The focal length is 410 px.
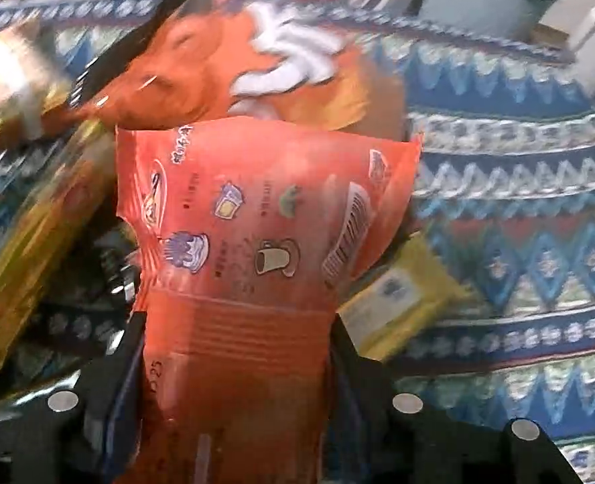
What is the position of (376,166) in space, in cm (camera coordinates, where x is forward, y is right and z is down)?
(10.9, 2.1, -2.0)

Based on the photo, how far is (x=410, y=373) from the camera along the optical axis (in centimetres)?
19.8

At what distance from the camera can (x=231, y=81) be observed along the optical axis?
14.9 centimetres

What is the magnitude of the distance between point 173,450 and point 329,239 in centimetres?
6.3

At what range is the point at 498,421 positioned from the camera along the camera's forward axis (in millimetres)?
190

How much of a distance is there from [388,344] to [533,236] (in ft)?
0.41

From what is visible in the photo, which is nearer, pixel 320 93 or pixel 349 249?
pixel 349 249

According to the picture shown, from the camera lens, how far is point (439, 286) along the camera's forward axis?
189 mm

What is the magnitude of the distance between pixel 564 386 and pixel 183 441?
0.21 m

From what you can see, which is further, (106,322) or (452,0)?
(452,0)

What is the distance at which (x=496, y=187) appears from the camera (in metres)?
0.23

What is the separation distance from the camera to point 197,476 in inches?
3.30

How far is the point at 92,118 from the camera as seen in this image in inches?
6.00

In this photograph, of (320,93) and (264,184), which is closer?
(264,184)

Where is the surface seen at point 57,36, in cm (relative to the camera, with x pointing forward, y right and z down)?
(22.1, -15.9, -14.0)

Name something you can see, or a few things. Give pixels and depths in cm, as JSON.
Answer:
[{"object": "flat red-orange snack bag", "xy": [254, 271], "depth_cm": 9.8}, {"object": "big orange chip bag", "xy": [254, 70], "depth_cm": 15.0}, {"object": "yellow packet", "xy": [401, 297], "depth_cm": 18.0}]

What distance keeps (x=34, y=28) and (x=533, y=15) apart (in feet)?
2.25

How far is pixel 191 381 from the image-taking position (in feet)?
0.30
